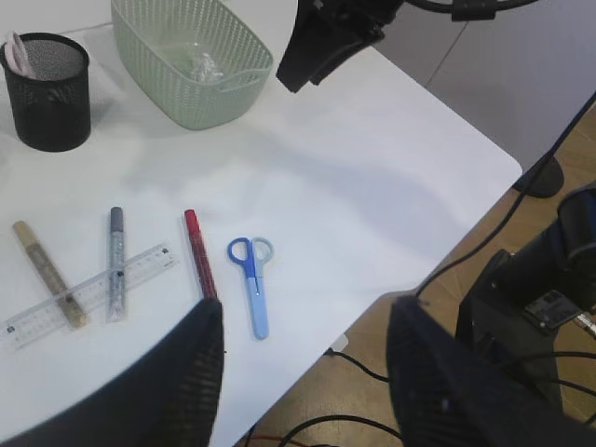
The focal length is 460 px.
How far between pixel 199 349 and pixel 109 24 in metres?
0.742

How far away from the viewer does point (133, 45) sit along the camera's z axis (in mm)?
603

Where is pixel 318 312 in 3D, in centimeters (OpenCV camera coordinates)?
(2.2, 11.5, 51.1)

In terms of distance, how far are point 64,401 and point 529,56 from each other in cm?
136.2

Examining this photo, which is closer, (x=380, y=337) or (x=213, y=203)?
(x=213, y=203)

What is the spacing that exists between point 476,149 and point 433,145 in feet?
0.300

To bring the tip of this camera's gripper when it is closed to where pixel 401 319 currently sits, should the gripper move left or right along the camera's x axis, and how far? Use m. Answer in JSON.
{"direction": "right", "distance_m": 0.021}

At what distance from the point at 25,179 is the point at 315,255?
334mm

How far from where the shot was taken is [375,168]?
27.32 inches

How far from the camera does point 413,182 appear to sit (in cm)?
70.0

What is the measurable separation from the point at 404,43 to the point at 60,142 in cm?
123.8

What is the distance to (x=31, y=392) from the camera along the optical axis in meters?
0.381

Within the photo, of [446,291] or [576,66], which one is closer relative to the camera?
[576,66]

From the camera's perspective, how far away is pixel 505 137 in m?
1.453

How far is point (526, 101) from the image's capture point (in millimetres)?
1353

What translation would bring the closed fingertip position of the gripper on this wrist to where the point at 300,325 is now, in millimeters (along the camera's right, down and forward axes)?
(-1, 94, 374)

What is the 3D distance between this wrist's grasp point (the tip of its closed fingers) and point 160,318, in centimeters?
36.7

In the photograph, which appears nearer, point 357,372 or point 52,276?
point 52,276

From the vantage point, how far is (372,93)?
2.684ft

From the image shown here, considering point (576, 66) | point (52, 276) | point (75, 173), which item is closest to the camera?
point (52, 276)

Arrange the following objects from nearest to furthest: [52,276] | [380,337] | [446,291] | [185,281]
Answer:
[52,276] < [185,281] < [380,337] < [446,291]

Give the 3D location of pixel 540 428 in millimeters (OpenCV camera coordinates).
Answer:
(34, 31, 65)

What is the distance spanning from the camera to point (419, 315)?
0.106 meters

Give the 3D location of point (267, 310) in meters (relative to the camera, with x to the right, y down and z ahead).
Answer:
(-0.034, 0.109, 0.493)

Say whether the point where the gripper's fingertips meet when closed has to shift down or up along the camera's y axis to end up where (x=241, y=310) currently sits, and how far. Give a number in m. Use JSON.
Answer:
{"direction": "down", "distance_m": 0.076}

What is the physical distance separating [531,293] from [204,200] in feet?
1.347

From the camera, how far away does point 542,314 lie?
0.565 meters
